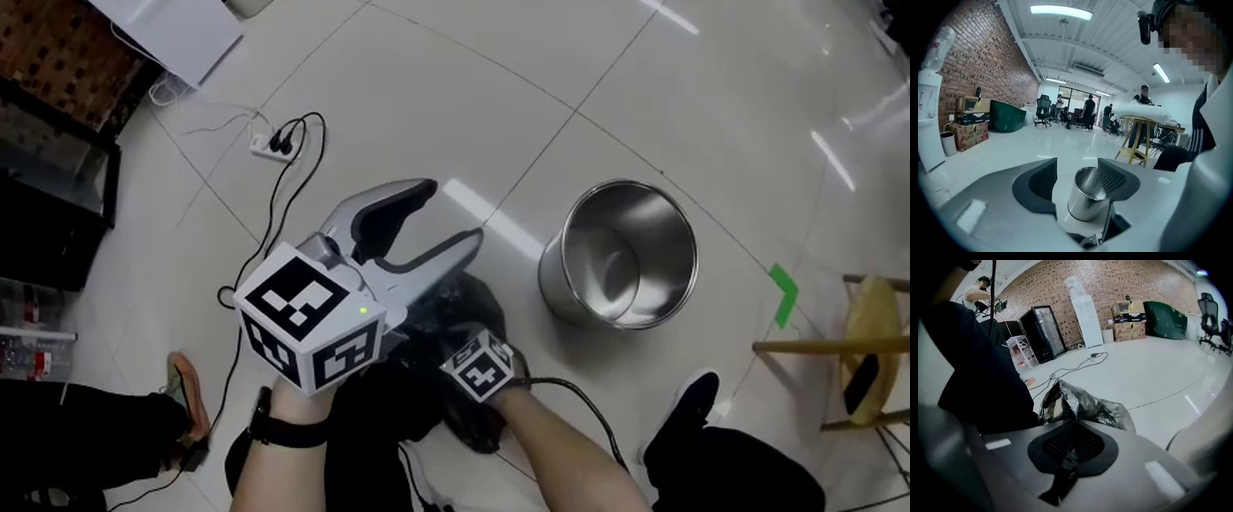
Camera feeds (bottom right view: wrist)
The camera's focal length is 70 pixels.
What distance is the surface at (1029, 351) from the camera at?

I'd say 1.51m.

Need to know if the surface at (1105, 327) is further from the camera than the surface at (1117, 376).

Yes.

What's the depth to the surface at (1136, 371)?

It's about 0.39m away.

What's the distance from my viewpoint to the surface at (1106, 323)?

Maybe 1.23m.

Distance of the surface at (1069, 321) from the lens?

Approximately 1.27m.

How far is the surface at (1111, 344) from me, looking through this camera?

About 1.08m from the camera.

What is the true 3D distance from the surface at (1111, 344) to the surface at (1117, 376)?

0.96m or so.

